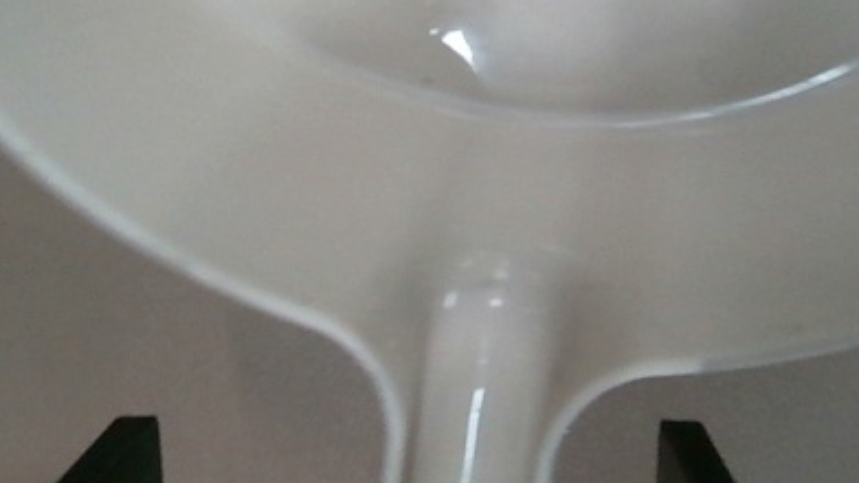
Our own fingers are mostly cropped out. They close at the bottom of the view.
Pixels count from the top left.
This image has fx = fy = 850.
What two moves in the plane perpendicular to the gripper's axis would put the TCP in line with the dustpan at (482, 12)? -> It's 0.6 inches to the right and 3.5 inches up in the gripper's frame.
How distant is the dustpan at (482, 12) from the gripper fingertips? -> Something like 3.6 inches.
